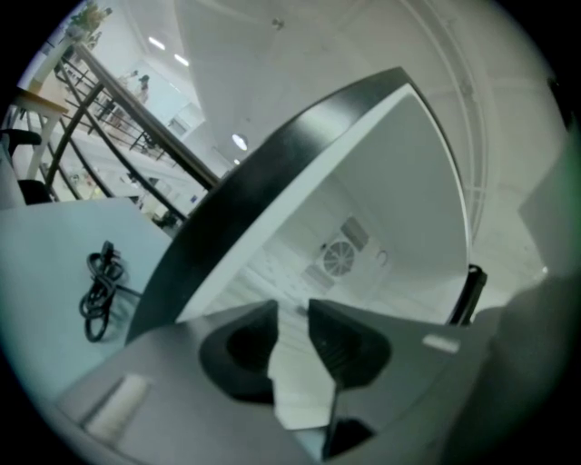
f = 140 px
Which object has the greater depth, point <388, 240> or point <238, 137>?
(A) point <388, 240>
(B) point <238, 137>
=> B
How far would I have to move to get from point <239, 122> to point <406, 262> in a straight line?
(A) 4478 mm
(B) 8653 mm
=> A
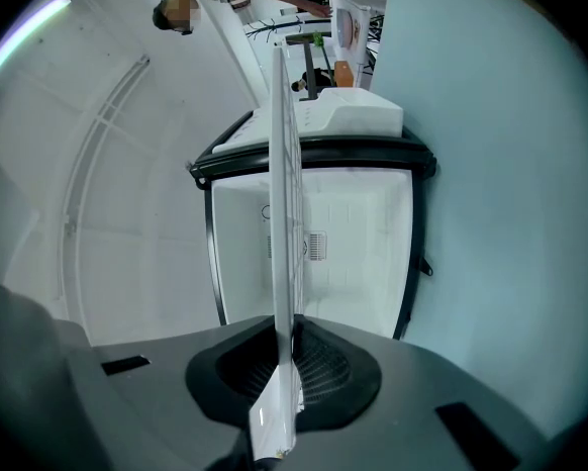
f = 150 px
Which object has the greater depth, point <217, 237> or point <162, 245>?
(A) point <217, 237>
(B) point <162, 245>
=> B
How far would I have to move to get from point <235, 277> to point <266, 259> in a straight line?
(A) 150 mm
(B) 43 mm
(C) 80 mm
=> A
